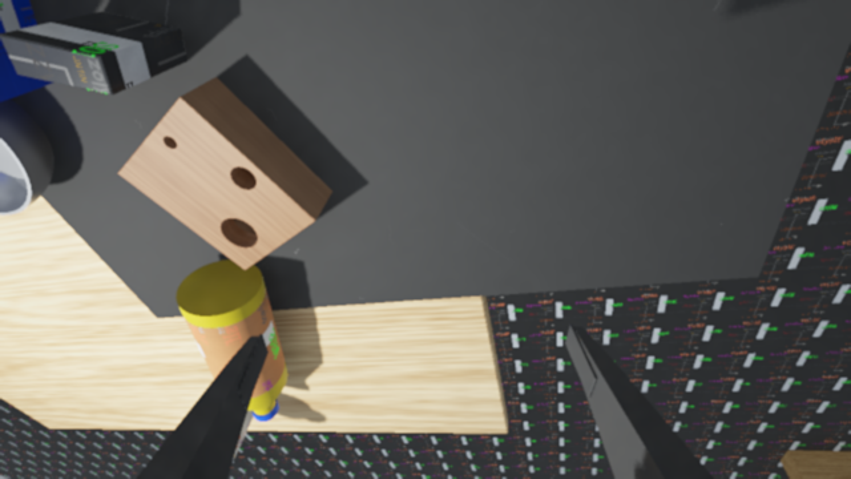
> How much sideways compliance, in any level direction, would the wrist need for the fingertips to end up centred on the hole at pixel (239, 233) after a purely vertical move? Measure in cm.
17
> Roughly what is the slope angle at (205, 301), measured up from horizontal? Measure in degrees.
90
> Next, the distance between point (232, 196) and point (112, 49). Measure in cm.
10
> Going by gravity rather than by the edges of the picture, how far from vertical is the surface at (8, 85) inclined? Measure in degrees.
0
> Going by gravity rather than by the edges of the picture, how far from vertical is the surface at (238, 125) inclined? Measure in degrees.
0
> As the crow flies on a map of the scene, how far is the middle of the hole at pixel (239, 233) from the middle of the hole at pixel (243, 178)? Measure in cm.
5
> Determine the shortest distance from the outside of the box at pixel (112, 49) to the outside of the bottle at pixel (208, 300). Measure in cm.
18
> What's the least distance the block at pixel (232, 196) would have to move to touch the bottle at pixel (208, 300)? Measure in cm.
3
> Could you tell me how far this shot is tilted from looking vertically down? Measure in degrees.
39
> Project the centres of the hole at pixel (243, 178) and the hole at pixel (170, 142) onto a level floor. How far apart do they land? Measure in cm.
5
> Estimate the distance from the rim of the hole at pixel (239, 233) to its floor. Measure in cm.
2
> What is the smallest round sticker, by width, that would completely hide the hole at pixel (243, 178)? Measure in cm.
2
